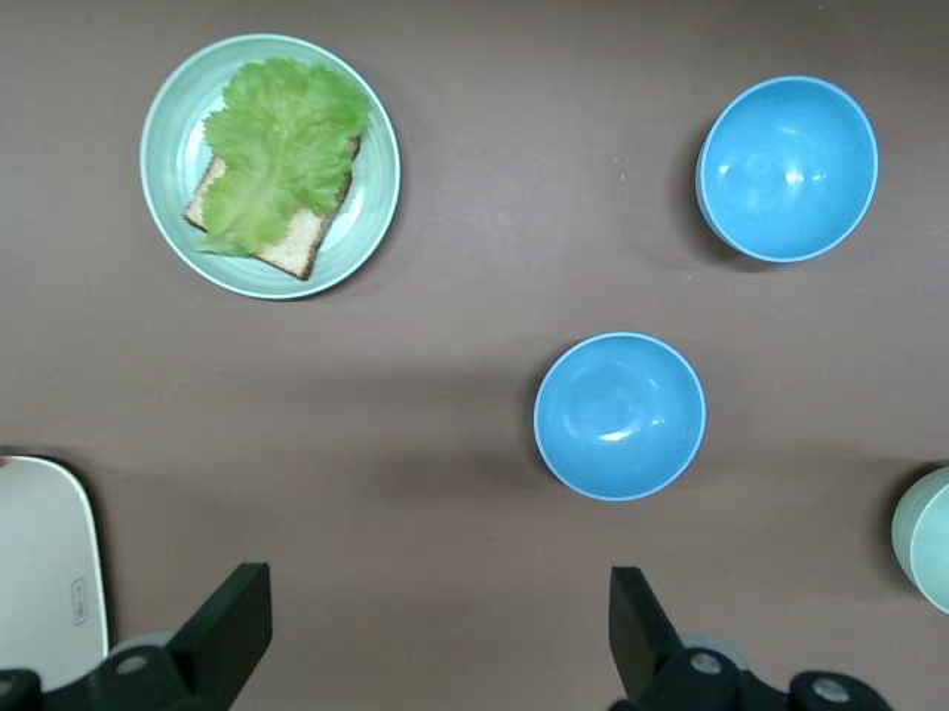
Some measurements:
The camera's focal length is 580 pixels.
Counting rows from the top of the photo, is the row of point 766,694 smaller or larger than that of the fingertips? larger
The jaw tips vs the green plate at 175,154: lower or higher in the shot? lower
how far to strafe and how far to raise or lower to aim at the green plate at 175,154 0.232 m left, 0.201 m up
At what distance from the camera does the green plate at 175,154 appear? ~0.455 m
